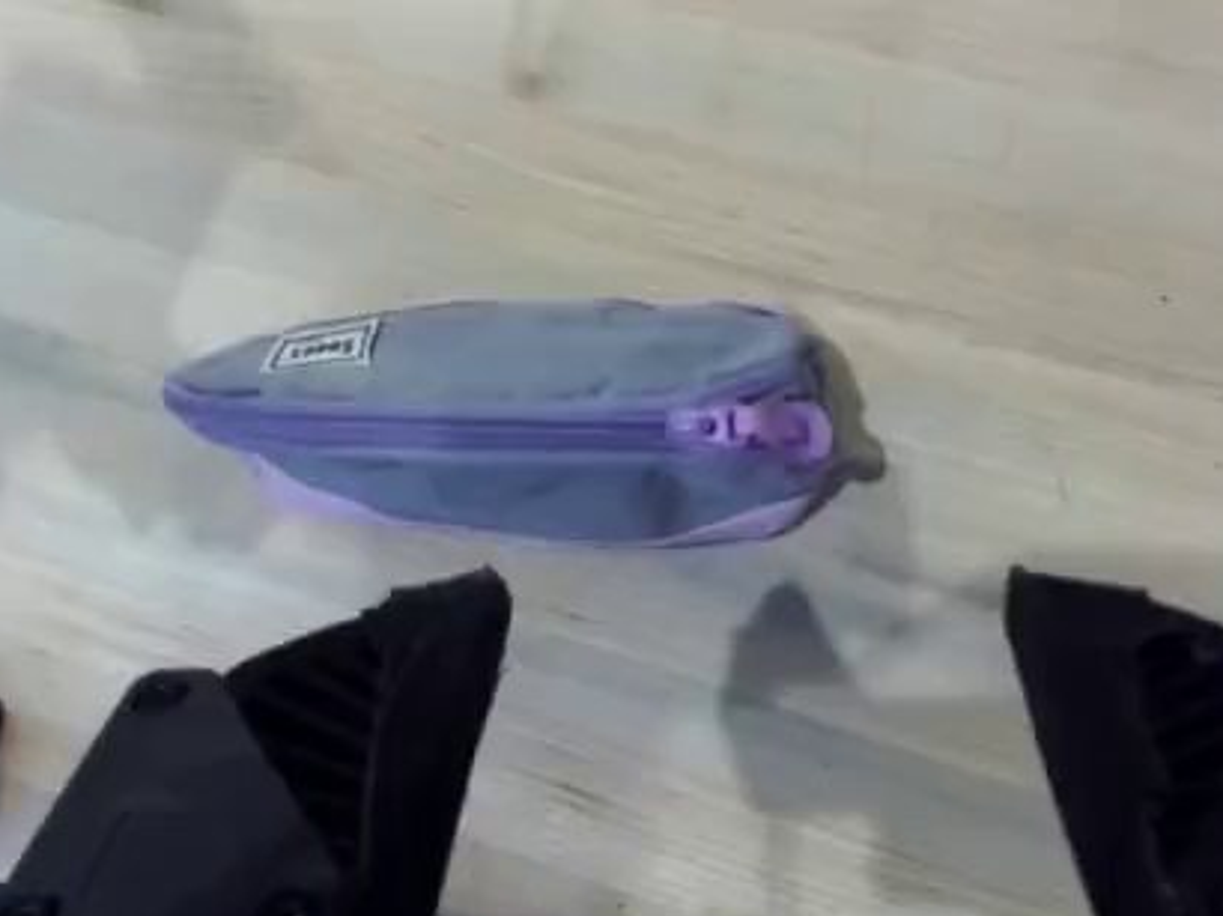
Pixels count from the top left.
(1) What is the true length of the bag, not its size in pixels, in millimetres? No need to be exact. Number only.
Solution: 201
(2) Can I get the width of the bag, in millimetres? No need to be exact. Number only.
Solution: 74
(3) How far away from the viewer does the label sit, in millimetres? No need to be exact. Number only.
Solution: 347
